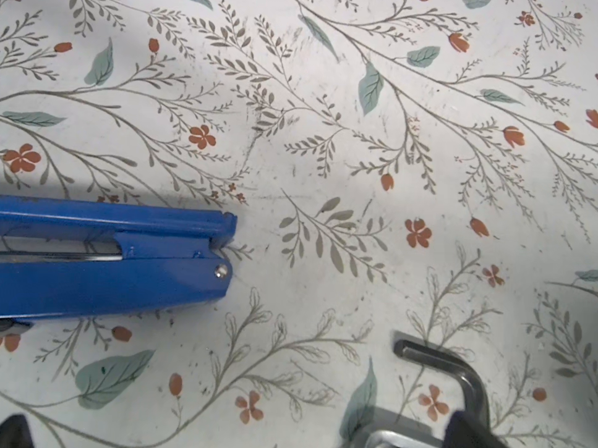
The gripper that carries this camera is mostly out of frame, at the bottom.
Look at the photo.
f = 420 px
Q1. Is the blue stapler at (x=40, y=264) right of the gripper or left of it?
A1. left

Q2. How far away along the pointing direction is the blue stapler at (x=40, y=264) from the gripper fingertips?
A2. about 7.4 centimetres

